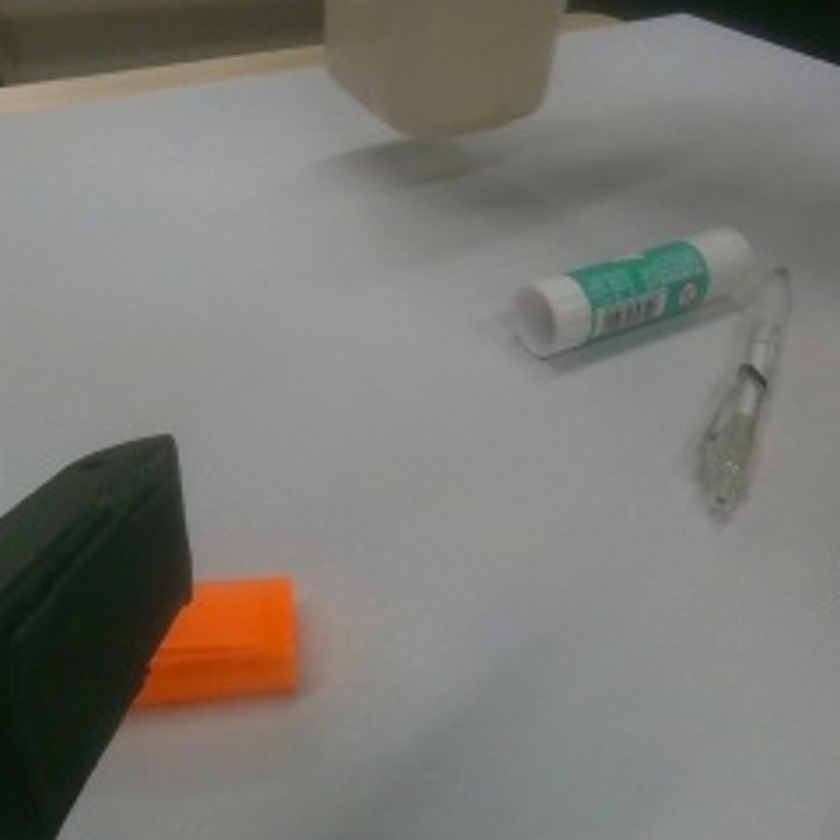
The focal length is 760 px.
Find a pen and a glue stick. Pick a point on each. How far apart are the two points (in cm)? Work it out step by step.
Pen: at (726, 449), depth ~ 22.7 cm
Glue stick: at (617, 295), depth ~ 25.8 cm
Gap in the image plane ~ 5.7 cm
Depth gap = 25.8 - 22.7 = 3.1 cm
Straight-line distance = sqrt(gap in the image plane**2 + depth gap**2) = sqrt(5.7**2 + 3.1**2) = 6.5 cm
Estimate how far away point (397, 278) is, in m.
0.29
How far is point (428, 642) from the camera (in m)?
0.18
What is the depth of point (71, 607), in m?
0.07
